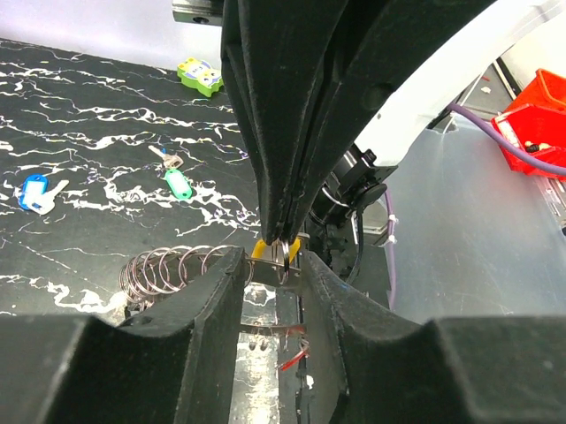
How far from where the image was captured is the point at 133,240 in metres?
0.40

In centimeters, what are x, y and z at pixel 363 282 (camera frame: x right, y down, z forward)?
(11.5, 8.8, 45.4)

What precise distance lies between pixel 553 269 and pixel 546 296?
0.06 meters

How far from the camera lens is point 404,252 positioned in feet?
1.64

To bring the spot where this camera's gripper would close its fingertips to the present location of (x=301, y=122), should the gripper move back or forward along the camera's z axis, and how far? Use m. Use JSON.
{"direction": "back", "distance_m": 0.053}

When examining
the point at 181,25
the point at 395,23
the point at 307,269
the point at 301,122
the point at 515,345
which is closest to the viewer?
the point at 515,345

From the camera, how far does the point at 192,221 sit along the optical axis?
0.44m

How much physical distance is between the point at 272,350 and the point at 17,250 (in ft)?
0.97

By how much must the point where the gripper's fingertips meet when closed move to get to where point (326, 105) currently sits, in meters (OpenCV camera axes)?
(0.015, -0.047, -0.057)

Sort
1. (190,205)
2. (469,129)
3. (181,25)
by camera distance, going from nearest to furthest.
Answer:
(190,205)
(181,25)
(469,129)

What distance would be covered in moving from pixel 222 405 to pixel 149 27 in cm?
60.1

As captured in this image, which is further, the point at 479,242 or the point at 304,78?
the point at 479,242

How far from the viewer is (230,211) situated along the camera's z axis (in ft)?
1.51

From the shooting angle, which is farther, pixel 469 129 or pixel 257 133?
pixel 469 129

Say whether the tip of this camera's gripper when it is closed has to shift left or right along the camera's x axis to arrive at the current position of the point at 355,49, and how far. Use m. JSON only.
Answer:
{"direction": "right", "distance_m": 0.019}

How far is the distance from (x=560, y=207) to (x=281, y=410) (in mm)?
654

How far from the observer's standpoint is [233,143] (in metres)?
0.52

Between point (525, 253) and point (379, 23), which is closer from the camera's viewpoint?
point (379, 23)

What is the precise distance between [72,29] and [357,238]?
0.54 m

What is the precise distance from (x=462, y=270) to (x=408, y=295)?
0.11 meters

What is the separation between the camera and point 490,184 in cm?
63.5

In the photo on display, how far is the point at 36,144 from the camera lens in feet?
1.44

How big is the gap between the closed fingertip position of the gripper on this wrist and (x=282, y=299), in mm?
281

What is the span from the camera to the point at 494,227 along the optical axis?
576 millimetres

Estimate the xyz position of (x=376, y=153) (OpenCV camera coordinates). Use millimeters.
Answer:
(102, -63, 355)

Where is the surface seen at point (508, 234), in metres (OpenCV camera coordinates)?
(0.391, 0.033, 0.576)

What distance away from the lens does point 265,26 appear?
7.0cm
